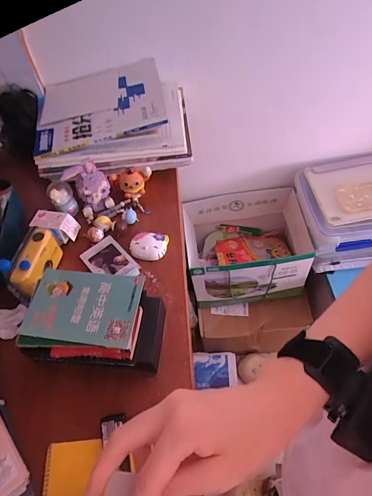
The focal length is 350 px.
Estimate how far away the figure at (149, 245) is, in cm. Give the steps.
Edge pixels: (129, 246), (167, 246)
Actual span ≈ 6.7 cm
Span in pixels = 167 - 129 = 38 px
Depth = focal length * actual span / span in pixels = 350 * 6.7 / 38 = 61.7 cm
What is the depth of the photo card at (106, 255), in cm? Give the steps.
Edge pixels: (102, 239), (138, 275)
Actual span ≈ 8.6 cm
Span in pixels = sqrt((138 - 102)^2 + (275 - 239)^2) = 51 px
Depth = focal length * actual span / span in pixels = 350 * 8.6 / 51 = 59.0 cm
